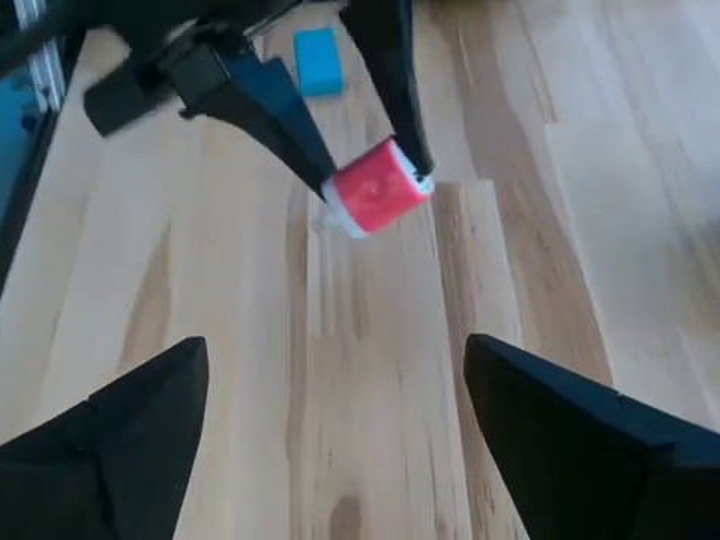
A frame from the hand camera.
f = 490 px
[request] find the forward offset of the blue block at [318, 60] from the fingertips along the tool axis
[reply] 35 cm
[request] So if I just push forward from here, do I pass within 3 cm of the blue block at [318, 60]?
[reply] No
